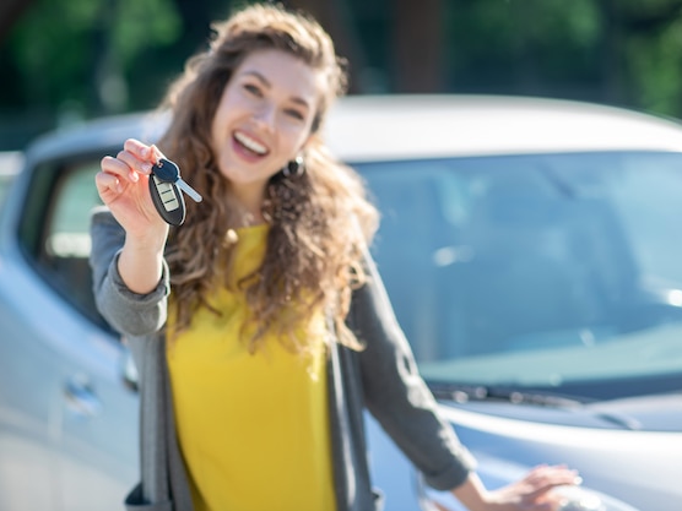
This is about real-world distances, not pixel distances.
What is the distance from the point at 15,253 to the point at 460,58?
59565 millimetres

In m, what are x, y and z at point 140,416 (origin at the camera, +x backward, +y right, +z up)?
(-3.59, -0.33, -0.27)

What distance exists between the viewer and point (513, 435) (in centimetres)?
406

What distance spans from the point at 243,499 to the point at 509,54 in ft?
204

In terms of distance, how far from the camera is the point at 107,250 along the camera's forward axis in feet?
11.5

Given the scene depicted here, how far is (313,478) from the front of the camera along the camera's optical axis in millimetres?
3604

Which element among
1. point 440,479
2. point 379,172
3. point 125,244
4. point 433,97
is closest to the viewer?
point 125,244

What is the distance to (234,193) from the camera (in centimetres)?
375

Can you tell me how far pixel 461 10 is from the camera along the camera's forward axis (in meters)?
66.3

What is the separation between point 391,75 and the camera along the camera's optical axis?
45951 millimetres

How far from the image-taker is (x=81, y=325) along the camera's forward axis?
5737 millimetres

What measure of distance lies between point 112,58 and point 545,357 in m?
55.1

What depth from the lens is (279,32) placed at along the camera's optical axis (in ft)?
12.5

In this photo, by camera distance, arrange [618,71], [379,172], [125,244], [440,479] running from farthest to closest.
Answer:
1. [618,71]
2. [379,172]
3. [440,479]
4. [125,244]

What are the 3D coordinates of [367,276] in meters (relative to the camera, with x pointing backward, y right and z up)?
(-3.84, 0.05, -0.04)

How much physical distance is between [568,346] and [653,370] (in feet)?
1.50

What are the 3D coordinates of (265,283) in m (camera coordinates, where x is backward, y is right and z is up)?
(-3.61, -0.13, -0.05)

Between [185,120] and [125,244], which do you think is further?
[185,120]

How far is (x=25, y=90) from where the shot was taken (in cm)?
6769

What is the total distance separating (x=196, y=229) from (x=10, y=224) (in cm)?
346

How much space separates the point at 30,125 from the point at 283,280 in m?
39.1

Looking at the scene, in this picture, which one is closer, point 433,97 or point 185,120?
point 185,120

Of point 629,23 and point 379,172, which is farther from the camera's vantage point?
point 629,23
